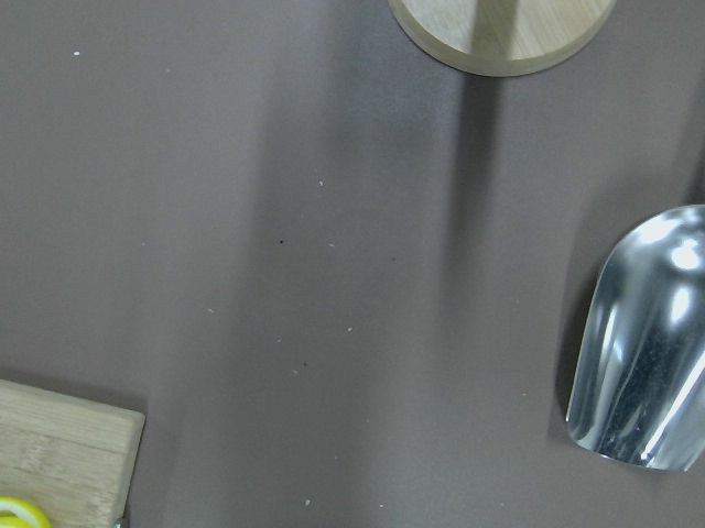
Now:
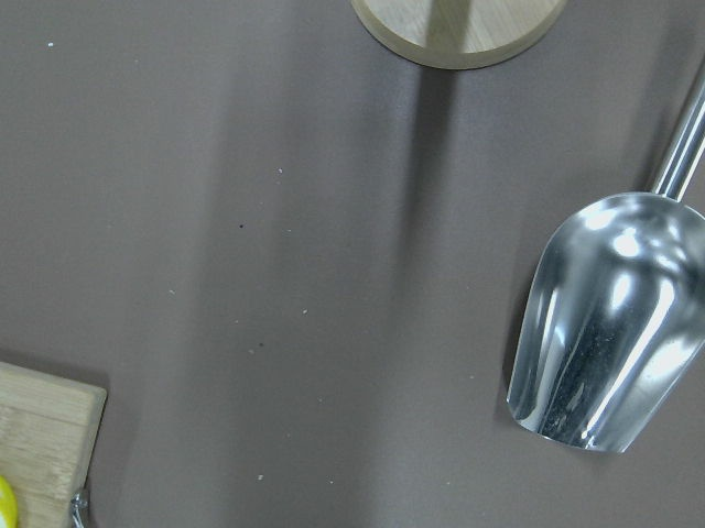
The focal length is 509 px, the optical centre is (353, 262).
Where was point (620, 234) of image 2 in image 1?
[678, 247]
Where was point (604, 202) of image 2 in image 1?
[663, 215]
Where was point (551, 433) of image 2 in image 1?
[607, 451]
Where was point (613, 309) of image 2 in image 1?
[671, 323]
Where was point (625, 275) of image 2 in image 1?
[683, 288]
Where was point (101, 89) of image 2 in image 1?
[131, 100]
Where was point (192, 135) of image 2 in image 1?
[227, 147]
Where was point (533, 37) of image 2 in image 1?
[580, 43]
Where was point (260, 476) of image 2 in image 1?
[307, 501]
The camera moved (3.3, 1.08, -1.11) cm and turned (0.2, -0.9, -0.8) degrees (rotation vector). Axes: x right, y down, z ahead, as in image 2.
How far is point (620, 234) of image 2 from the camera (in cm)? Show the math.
Match in image 1: (678, 247)
Lens distortion: small
With the camera's turn undone = (678, 247) rotated by (-0.2, 0.9, 0.8) degrees = (690, 253)
Shift in x = 690 - 620 = 70 px
Pixels from centre = 690 - 353 = 337 px
Depth = (focal length · move right - pixels from centre · move ahead) / shift = (509 · 3.3 - 337 · (-1.11)) / 70 = (1679.7 - (-374.07)) / 70 = 2053.77 / 70 = 29.3 cm
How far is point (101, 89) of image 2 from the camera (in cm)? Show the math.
Match in image 1: (131, 100)
Lens distortion: small
With the camera's turn undone = (131, 100) rotated by (-0.2, 0.9, 0.8) degrees = (143, 100)
Shift in x = 143 - 101 = 42 px
Pixels from centre = 143 - 353 = -210 px
Depth = (focal length · move right - pixels from centre · move ahead) / shift = (509 · 3.3 - (-210) · (-1.11)) / 42 = (1679.7 - 233.1) / 42 = 1446.6 / 42 = 34.4 cm
